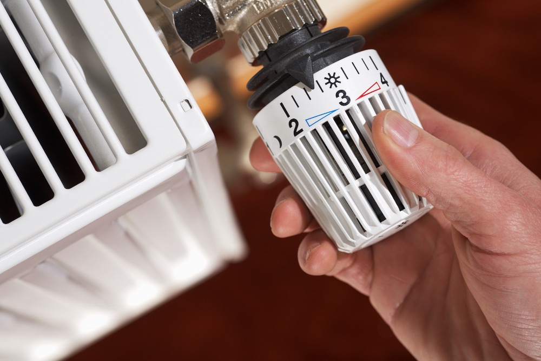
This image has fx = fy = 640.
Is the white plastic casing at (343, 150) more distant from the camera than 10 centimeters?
yes
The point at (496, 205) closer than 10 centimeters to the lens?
no
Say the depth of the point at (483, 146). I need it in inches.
approximately 11 inches
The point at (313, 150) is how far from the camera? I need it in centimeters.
approximately 21 centimeters
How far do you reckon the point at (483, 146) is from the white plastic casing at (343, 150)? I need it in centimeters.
approximately 10 centimeters
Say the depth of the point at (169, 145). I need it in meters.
approximately 0.20 meters
